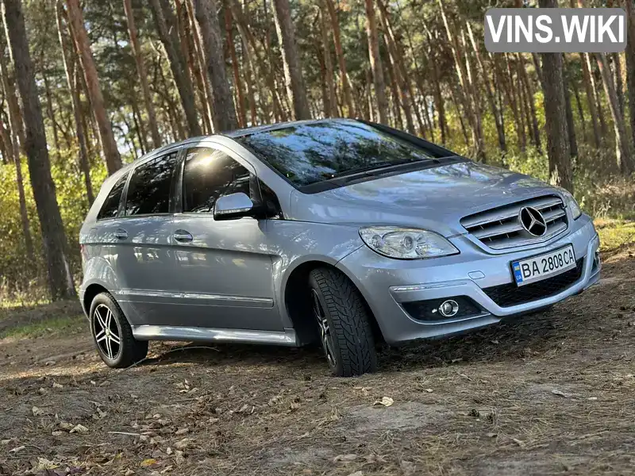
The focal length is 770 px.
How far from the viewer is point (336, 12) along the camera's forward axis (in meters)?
28.9

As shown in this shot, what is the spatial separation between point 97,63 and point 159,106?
525 inches

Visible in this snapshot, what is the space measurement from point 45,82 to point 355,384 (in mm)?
36026

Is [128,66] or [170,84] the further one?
[170,84]

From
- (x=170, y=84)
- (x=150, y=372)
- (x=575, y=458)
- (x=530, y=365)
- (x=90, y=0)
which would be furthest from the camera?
(x=170, y=84)

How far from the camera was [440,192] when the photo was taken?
4887 mm

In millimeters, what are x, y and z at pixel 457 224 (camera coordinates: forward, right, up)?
(4555, 827, 82)

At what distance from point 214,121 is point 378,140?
5854mm

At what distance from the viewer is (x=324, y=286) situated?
15.6ft

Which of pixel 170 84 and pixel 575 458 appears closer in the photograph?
pixel 575 458

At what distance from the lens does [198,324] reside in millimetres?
5898

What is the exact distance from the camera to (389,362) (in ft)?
17.6

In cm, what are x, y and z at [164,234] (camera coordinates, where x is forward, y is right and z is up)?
(597, -118, 3)

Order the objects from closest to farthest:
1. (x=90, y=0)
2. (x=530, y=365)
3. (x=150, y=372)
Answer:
(x=530, y=365) < (x=150, y=372) < (x=90, y=0)

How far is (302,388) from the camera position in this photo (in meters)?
4.86

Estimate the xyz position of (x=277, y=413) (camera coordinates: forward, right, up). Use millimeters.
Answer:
(4398, -228, -1002)

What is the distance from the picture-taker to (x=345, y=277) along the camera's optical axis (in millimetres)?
4766

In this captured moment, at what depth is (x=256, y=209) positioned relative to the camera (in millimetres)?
5164

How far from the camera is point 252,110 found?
28500 millimetres

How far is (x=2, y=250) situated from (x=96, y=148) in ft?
46.5

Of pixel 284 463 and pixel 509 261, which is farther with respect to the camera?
pixel 509 261

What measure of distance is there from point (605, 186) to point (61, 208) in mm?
19930

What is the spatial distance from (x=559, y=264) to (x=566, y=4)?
942 inches
